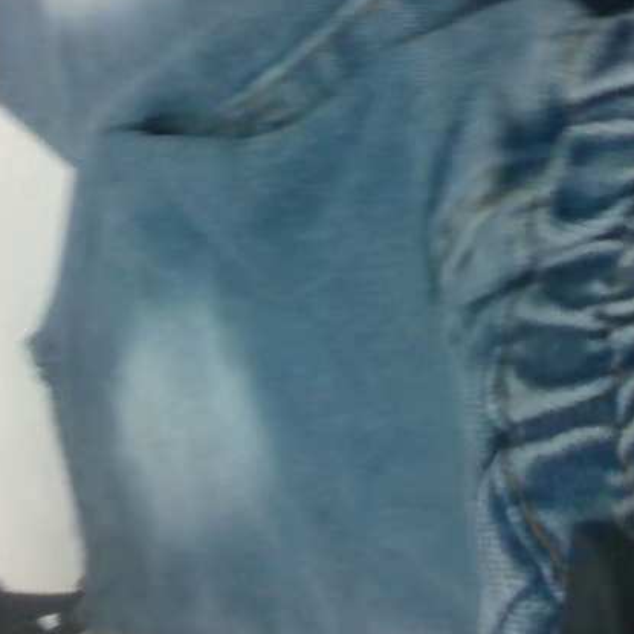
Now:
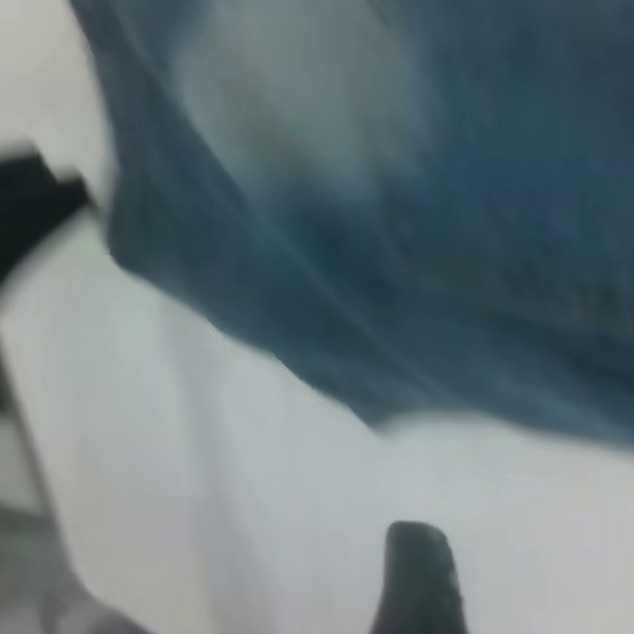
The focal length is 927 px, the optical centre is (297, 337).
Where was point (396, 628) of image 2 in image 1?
on the gripper
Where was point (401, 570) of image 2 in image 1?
on the gripper
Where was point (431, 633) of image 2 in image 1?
on the gripper
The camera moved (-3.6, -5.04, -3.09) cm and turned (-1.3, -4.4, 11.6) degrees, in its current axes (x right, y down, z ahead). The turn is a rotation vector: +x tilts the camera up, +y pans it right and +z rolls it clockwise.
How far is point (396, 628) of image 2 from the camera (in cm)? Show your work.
In image 1: it moves with the camera, so can't triangulate
Estimated depth ≈ 9.7 cm
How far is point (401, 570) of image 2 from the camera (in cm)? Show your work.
In image 1: it moves with the camera, so can't triangulate
Estimated depth ≈ 10.9 cm
